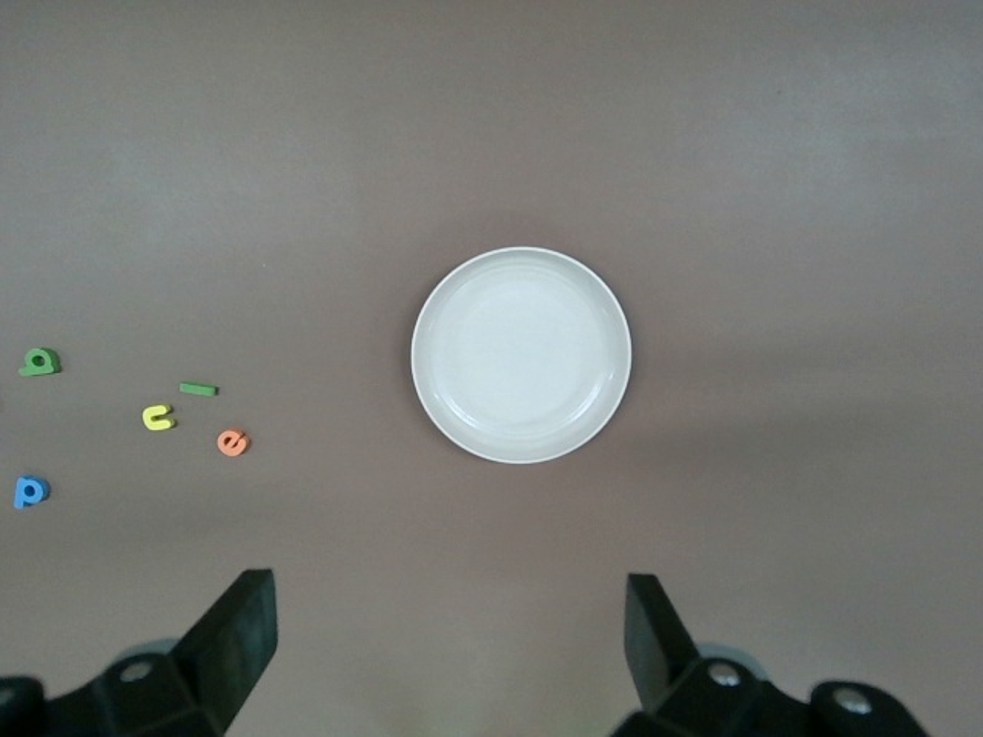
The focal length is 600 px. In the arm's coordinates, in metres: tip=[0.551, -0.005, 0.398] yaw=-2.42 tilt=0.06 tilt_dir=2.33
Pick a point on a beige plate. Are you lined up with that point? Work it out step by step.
Beige plate: pixel (521, 355)
Spot straight below the gripper: (478, 359)
Gap right in the picture ~ 0.040 m
Gap up in the picture ~ 0.003 m
Picture right, in the arm's axes = (cos(yaw), sin(yaw)) = (cos(-2.42), sin(-2.42)) = (-0.751, -0.661)
Picture up, in the arm's axes = (-sin(yaw), cos(yaw)) = (0.661, -0.751)
Move = gap right * picture right + gap up * picture up = 0.040 * (-0.751, -0.661) + 0.003 * (0.661, -0.751) = (-0.028, -0.029) m
Target = tip + move = (0.551, -0.005) + (-0.028, -0.029) = (0.523, -0.034) m
Length of the move = sqrt((-0.028)**2 + (-0.029)**2) = 0.040 m
Lined up (within 0.02 m)? 0.040 >= 0.02, so no
